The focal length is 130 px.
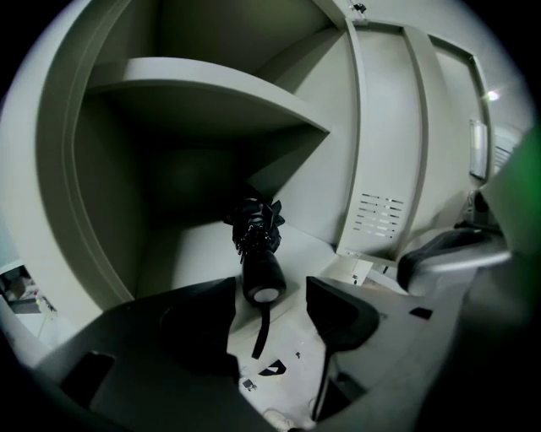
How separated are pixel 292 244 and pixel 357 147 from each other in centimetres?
18.2

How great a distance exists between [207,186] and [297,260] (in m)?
0.38

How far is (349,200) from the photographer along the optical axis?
0.554ft

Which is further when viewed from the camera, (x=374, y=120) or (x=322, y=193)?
(x=322, y=193)

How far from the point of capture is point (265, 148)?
31.0 cm

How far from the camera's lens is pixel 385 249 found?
16.2 cm

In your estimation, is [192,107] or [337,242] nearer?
[192,107]

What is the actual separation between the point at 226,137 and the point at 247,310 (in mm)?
359

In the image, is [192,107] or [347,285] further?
[192,107]

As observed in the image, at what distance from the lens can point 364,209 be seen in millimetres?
170

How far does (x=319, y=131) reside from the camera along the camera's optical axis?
18.8 centimetres

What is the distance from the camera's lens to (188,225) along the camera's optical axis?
0.889 feet

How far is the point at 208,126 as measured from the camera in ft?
0.61

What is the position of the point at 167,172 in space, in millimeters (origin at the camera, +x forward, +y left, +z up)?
(310, 306, 131)

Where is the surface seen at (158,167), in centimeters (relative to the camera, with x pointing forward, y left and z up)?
(28.8, 32.5, 14.2)

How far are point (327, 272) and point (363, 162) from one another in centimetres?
17.1

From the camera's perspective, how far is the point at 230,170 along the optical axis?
17.22 inches

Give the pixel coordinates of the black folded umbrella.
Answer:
(253, 240)
